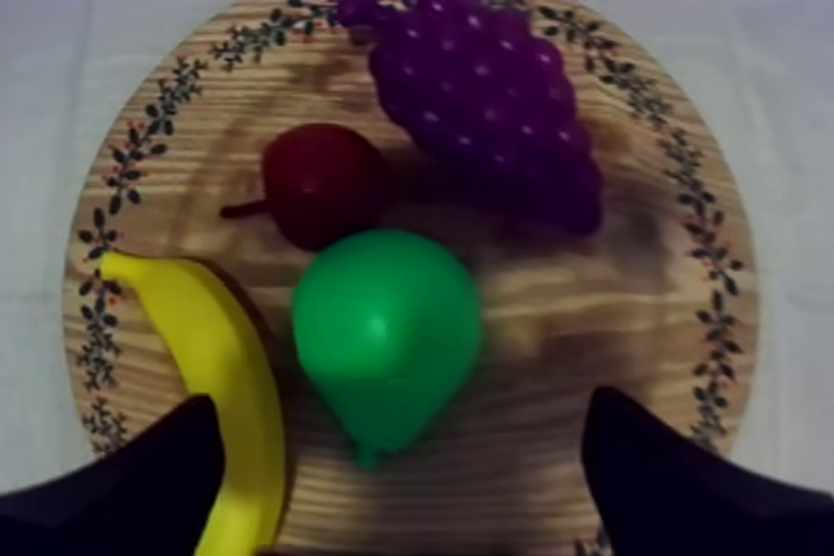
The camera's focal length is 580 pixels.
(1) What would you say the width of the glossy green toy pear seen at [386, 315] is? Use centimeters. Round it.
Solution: 6 centimeters.
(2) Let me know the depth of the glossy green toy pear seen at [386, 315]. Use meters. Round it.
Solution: 0.18 meters.
